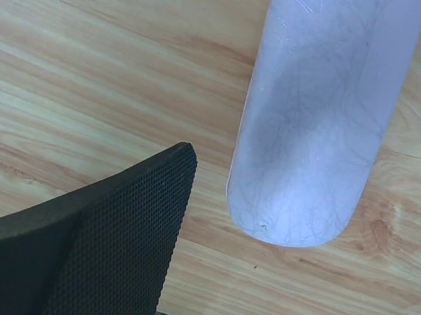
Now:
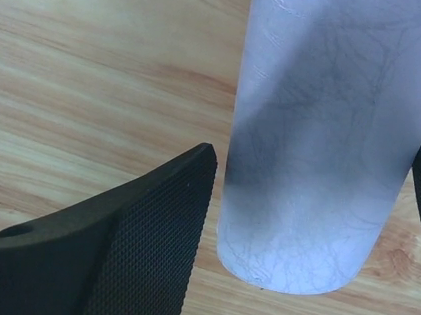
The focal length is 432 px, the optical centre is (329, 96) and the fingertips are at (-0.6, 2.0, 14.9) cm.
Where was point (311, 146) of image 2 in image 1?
[318, 82]
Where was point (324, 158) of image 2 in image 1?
[328, 94]
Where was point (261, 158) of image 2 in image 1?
[278, 96]
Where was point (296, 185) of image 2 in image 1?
[304, 120]
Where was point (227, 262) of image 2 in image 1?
[236, 212]
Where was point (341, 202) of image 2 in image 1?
[340, 136]
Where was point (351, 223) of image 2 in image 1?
[348, 158]
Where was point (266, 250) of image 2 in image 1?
[274, 190]
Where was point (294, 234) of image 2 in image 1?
[300, 170]
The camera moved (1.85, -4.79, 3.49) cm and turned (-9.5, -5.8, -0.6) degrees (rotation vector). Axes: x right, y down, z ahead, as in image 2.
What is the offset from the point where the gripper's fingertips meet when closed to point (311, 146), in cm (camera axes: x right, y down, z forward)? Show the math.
In image 1: (318, 82)
Lens distortion: small
With the camera's turn undone = (318, 82) rotated by (9.5, 5.8, 0.6) degrees = (363, 9)
Shift in y = 9 - 146 = -137 px
Pixels from centre = 9 - 96 = -87 px
Depth = (focal length * move down - pixels from centre * move ahead) / shift = (432 * (-4.79) - (-87) * 3.49) / (-137) = (-2069.28 - (-303.63)) / (-137) = -1765.65 / (-137) = 12.9 cm
Right of the camera = (x - centre x) * depth / focal length = (311 - 329) * 12.9 / 432 = -0.5 cm
Down from the camera = (y - centre y) * depth / focal length = (146 - 96) * 12.9 / 432 = 1.5 cm
From the fingertips = (right, down, depth) - fingertips = (-0.5, 1.5, 12.9) - (-0.6, 2.0, 14.9) = (0.1, -0.5, -2.0) cm
Between the fingers? no
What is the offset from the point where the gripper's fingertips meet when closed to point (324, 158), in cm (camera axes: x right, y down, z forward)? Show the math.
In image 1: (328, 94)
Lens distortion: small
With the camera's turn undone = (328, 94) rotated by (9.5, 5.8, 0.6) degrees = (373, 22)
Shift in y = 22 - 158 = -136 px
Pixels from centre = 22 - 96 = -74 px
Depth = (focal length * move down - pixels from centre * move ahead) / shift = (432 * (-4.79) - (-74) * 3.49) / (-136) = (-2069.28 - (-258.26)) / (-136) = -1811.02 / (-136) = 13.3 cm
Right of the camera = (x - centre x) * depth / focal length = (324 - 329) * 13.3 / 432 = -0.2 cm
Down from the camera = (y - centre y) * depth / focal length = (158 - 96) * 13.3 / 432 = 1.9 cm
From the fingertips = (right, down, depth) - fingertips = (-0.2, 1.9, 13.3) - (-0.6, 2.0, 14.9) = (0.4, -0.1, -1.6) cm
Between the fingers? maybe
